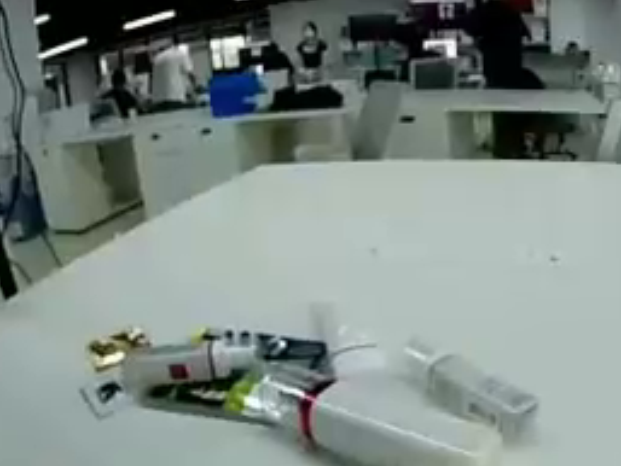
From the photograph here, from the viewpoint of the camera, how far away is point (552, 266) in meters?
0.552

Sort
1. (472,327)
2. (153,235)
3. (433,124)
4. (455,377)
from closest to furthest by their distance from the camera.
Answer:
(455,377), (472,327), (153,235), (433,124)

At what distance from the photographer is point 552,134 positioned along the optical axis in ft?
10.479

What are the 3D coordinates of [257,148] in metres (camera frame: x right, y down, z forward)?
(-0.313, -0.496, 2.959)

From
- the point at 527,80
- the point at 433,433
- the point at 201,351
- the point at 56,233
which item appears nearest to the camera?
the point at 433,433

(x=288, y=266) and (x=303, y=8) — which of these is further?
(x=303, y=8)

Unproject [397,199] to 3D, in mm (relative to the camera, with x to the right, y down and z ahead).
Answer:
(155, -61, 908)

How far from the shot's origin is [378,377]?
14.27 inches

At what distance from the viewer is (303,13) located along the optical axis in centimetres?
554.6

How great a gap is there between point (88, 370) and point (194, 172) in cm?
258.1

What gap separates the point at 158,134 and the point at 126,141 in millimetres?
933

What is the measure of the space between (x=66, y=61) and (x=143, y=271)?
569.8cm

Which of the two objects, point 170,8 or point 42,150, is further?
point 170,8

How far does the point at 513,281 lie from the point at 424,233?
0.203m

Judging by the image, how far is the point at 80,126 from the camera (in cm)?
358.7

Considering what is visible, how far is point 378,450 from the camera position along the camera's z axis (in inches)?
11.20

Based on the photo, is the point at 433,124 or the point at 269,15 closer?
the point at 433,124

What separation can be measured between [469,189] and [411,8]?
478.2 cm

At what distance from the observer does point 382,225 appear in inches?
30.18

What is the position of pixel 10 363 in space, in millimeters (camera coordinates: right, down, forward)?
(-336, 140, 486)

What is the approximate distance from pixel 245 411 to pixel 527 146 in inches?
135.33

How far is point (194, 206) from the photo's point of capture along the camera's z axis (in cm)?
103.6

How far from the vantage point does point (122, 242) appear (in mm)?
859
